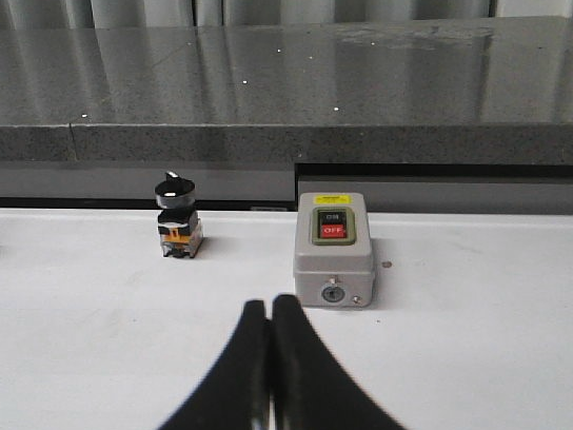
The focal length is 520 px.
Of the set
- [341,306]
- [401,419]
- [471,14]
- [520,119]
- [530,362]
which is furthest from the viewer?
[471,14]

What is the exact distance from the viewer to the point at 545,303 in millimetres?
400

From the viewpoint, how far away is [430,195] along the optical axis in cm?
51.8

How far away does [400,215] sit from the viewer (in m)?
0.52

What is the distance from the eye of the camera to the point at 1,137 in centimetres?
51.4

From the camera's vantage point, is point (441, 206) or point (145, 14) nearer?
point (441, 206)

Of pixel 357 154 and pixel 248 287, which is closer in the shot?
pixel 248 287

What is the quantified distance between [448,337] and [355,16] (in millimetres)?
885

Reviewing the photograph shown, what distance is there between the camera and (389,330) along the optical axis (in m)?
0.38

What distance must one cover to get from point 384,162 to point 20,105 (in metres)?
0.40

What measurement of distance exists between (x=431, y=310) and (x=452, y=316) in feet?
0.05

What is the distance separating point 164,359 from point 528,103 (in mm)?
413

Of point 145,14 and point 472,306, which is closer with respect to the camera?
point 472,306

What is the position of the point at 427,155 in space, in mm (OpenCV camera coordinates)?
(130, -55, 484)

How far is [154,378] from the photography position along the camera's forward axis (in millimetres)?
343

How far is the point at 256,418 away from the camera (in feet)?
0.23

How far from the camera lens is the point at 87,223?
0.53 m

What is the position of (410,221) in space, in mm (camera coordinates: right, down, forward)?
(120, 6, 512)

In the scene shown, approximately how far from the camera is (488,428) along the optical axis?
30.5 centimetres

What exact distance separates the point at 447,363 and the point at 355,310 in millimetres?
75

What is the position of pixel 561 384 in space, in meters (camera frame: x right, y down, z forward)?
(0.169, 0.103, 0.332)

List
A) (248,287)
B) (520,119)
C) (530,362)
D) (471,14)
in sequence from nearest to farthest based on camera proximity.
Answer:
(530,362) < (248,287) < (520,119) < (471,14)

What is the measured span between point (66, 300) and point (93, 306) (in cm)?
2.4
